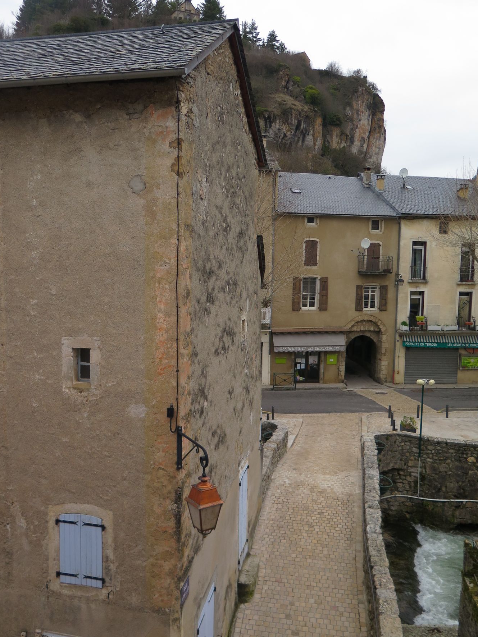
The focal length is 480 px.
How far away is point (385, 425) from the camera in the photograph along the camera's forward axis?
55.0ft

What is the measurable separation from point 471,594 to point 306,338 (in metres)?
14.7

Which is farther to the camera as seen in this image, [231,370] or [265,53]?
[265,53]

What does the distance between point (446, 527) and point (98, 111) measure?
16067mm

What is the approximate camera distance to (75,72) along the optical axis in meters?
4.30

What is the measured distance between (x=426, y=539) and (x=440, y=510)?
60.6 inches

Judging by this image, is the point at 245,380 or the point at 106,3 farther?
the point at 106,3

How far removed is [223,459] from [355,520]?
5185 millimetres

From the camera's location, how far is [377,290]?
2359cm

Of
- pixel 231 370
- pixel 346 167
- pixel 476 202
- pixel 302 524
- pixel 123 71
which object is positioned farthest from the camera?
pixel 346 167

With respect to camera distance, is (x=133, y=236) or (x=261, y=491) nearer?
(x=133, y=236)

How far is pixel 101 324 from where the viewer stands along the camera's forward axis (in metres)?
4.77

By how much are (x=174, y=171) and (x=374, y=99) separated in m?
63.4

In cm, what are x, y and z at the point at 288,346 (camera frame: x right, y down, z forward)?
(232, 130, 2256)

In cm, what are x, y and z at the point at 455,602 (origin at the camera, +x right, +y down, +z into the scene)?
(523, 687, 1185)

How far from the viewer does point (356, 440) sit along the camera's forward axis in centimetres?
1535

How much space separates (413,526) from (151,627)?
12790 millimetres

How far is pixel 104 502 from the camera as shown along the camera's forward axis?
16.1 ft

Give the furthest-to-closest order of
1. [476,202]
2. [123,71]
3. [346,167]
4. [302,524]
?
1. [346,167]
2. [476,202]
3. [302,524]
4. [123,71]

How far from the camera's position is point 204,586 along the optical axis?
5.72 meters

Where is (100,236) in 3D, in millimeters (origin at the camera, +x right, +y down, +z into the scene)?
(-1360, -802, 4684)

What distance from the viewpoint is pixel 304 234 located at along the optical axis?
74.3 feet

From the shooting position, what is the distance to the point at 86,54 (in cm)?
518
